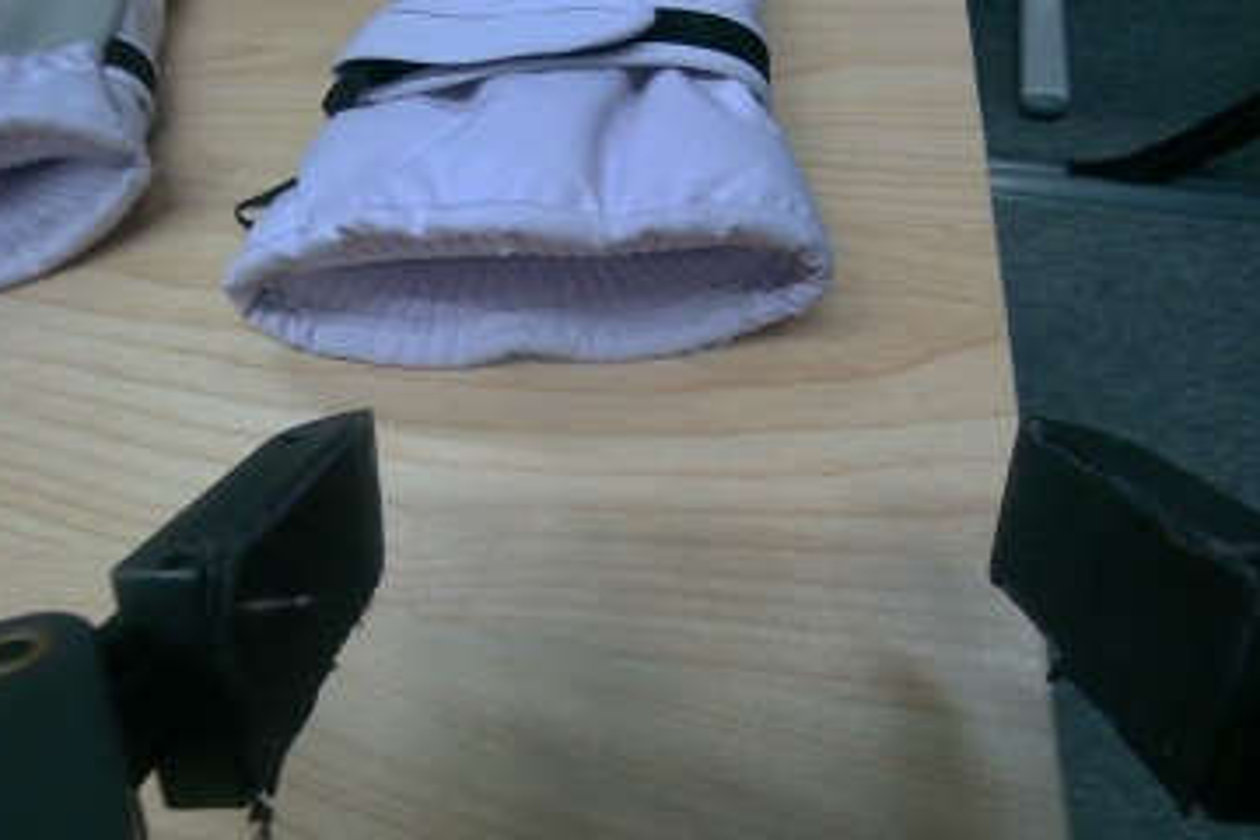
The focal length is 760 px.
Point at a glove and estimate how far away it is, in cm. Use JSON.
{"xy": [547, 201], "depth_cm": 13.0}
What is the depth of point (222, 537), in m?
0.064
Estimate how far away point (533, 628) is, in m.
0.121
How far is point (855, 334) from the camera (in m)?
0.154
